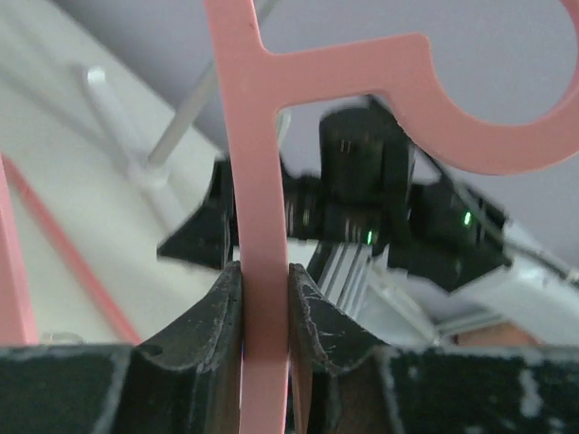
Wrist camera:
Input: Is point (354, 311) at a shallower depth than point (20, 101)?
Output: no
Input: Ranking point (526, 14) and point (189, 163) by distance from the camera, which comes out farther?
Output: Point (189, 163).
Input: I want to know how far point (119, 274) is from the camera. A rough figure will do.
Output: Estimated at 53 centimeters.
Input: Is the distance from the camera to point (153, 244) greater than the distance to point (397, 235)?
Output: yes
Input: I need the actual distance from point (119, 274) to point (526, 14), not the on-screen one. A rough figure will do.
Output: Straight line: 61 centimeters.
